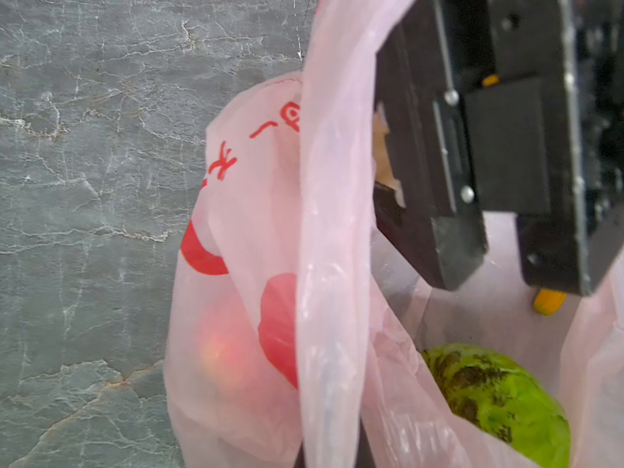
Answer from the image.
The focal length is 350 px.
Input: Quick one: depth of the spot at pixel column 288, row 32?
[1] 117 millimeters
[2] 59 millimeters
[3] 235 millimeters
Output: 3
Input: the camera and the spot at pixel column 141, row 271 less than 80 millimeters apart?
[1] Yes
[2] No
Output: 2
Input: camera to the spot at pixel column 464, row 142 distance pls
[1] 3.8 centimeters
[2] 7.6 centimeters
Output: 2
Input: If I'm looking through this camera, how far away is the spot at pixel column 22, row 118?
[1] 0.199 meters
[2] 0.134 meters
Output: 1
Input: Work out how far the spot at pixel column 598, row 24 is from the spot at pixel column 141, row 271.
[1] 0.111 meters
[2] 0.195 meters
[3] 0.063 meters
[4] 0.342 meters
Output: 2
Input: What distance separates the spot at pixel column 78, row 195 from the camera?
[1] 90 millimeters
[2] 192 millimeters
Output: 2
